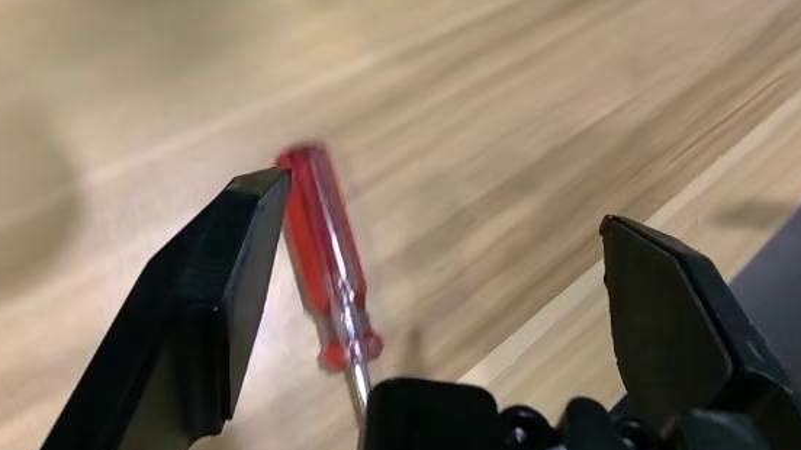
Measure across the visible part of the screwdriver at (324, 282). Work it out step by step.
True size ~ 2.5 cm
Endpoints: (301, 289), (363, 271)
Apparent size = sqrt((363 - 301)**2 + (289 - 271)**2) = 65 px
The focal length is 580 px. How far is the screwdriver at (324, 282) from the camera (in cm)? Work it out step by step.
Depth = focal length * true size / apparent size = 580 * 2.5 / 65 = 22.3 cm
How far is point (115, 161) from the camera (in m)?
0.220
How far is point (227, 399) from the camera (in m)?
0.087
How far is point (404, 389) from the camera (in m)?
0.065
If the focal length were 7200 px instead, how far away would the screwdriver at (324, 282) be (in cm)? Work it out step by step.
Depth = focal length * true size / apparent size = 7200 * 2.5 / 65 = 276.9 cm
